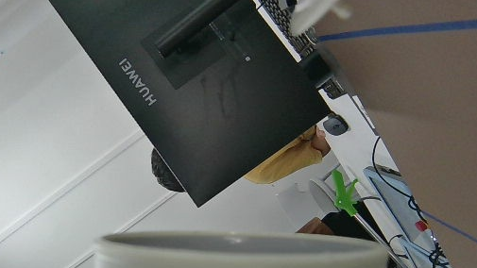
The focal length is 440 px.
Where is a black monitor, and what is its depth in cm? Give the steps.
Location: (221, 103)
Edges: (122, 101), (254, 6)
Size in pixels = sqrt((254 - 122)**2 + (101 - 6)**2) = 163 px
True size ~ 31.3 cm
Depth = focal length * true size / size in pixels = 440 * 31.3 / 163 = 84.5 cm
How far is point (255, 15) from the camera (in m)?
0.841
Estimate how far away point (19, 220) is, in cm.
271.1
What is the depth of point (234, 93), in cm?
83.6
